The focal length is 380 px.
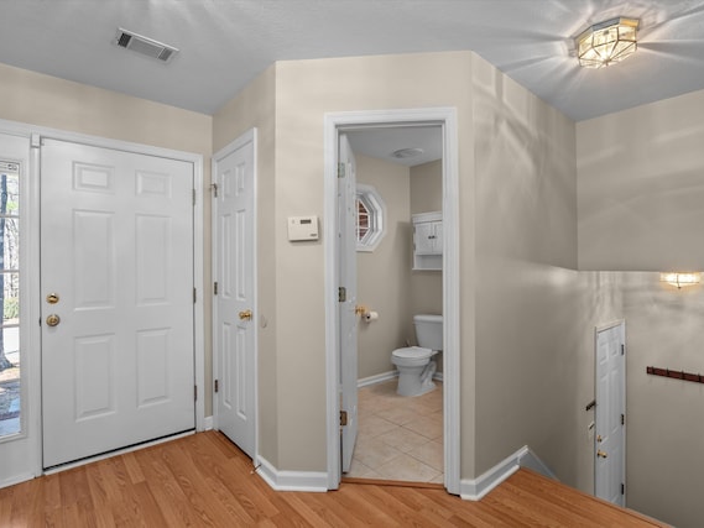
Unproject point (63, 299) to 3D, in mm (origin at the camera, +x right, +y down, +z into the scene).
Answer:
(-1798, 224, 2290)

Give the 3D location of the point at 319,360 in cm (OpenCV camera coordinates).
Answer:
(-19, 55, 212)

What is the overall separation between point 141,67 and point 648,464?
5369mm

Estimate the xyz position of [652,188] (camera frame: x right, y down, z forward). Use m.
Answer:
(2.25, -0.57, 2.87)

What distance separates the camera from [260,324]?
2.28m

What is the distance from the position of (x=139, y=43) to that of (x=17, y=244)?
1361 mm

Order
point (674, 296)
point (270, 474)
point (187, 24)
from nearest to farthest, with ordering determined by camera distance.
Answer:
1. point (187, 24)
2. point (270, 474)
3. point (674, 296)

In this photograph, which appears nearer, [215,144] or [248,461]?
[248,461]

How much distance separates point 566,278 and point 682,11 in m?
1.77

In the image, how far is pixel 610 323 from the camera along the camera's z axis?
12.1 feet

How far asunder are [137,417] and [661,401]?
14.8ft

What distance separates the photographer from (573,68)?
2290 mm

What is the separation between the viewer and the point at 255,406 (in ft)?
7.58

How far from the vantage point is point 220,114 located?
275cm

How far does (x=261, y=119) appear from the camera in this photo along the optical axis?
2276mm

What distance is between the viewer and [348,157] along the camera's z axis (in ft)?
7.59

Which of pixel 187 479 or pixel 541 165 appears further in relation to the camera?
pixel 541 165

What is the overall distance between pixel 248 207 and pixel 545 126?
2177mm

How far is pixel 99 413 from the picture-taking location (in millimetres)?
2395

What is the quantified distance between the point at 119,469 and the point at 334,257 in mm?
1873

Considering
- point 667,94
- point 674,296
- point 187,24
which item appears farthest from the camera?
point 674,296

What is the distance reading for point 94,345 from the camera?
239cm

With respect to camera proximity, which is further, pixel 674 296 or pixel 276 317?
pixel 674 296
